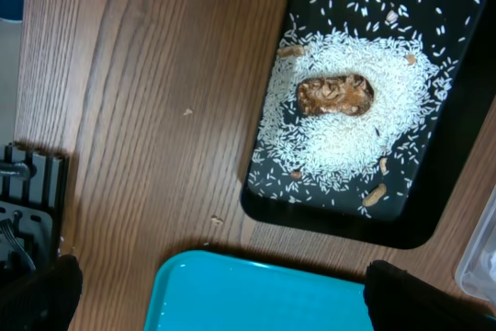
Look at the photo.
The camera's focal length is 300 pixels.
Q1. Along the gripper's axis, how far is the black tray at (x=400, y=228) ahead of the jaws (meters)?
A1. 0.177

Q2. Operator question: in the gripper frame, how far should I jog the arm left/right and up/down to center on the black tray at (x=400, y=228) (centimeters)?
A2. 18.2 to the right / 12.0 down

